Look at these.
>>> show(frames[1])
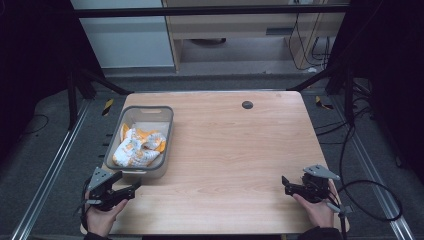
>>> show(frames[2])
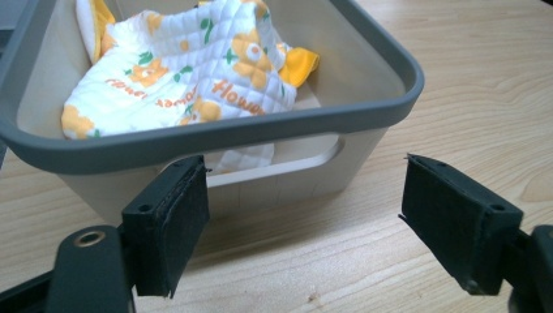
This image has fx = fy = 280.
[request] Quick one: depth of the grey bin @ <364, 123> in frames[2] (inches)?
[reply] Roughly 5.1 inches.
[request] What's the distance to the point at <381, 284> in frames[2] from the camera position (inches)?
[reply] Roughly 6.5 inches.
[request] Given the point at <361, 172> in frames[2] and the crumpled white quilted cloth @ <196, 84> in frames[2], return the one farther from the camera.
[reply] The point at <361, 172> in frames[2].
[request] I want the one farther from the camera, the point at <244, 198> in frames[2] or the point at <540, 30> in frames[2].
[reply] The point at <540, 30> in frames[2].
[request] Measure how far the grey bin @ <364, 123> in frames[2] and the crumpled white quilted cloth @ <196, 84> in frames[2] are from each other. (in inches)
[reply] Roughly 3.9 inches.
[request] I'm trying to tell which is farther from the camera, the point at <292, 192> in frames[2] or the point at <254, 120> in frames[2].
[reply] The point at <292, 192> in frames[2].
